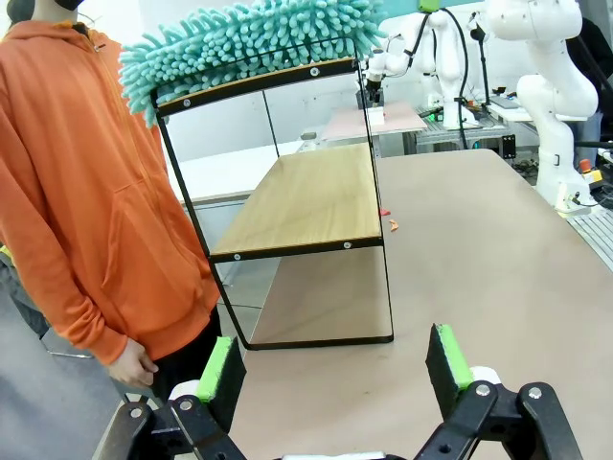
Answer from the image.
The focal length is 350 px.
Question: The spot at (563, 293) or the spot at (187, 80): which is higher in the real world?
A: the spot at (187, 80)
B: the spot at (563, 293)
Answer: A

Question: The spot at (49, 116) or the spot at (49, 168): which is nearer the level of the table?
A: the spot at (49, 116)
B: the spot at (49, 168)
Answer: B

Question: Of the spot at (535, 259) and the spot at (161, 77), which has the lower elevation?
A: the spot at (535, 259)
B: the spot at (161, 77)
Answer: A

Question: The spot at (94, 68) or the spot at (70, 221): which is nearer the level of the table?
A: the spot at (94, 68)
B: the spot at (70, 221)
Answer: B

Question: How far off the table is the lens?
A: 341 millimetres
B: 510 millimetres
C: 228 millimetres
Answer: A

